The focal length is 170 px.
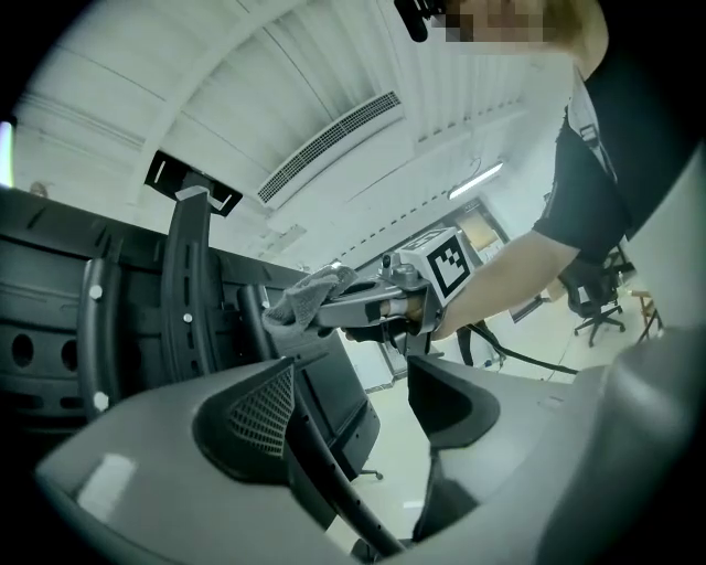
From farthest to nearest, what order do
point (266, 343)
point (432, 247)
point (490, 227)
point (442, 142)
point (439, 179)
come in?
point (490, 227) > point (439, 179) > point (442, 142) > point (266, 343) > point (432, 247)

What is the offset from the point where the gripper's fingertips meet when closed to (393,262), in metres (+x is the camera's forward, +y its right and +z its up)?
(0.100, 0.044, 0.075)

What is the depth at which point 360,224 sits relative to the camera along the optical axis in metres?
2.87

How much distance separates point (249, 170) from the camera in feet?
3.92

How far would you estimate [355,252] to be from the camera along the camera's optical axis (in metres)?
3.69

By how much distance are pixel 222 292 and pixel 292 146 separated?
4.953 ft

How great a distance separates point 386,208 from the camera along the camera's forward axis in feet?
8.90

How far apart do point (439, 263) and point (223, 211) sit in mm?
574

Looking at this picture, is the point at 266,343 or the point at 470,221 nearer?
the point at 266,343

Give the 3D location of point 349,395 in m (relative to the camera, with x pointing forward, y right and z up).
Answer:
(0.505, -0.011, -0.404)

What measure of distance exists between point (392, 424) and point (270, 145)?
134.81 inches

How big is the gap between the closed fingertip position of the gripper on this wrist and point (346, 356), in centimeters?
59.6

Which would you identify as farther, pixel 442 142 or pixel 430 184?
pixel 430 184

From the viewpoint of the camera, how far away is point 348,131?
3.318ft

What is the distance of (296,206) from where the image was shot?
1491mm

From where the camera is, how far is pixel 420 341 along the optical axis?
18.7cm

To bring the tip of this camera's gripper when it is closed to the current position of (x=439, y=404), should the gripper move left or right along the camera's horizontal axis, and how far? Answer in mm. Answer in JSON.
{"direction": "right", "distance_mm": 30}

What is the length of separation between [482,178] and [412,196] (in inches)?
48.58

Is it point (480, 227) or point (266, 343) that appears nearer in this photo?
point (266, 343)

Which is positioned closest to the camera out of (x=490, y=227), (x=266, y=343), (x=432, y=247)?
(x=432, y=247)

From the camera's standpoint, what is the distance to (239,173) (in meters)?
1.17

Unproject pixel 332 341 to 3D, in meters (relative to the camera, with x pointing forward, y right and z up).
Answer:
(0.614, -0.076, -0.242)

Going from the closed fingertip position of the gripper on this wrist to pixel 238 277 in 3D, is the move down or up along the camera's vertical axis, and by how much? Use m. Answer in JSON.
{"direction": "up", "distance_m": 0.056}

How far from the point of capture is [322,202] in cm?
158.8

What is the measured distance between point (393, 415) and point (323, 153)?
128.19 inches

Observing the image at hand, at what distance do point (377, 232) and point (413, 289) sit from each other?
3.43 meters

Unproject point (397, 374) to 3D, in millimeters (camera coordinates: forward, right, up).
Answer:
(3301, 992, -2115)
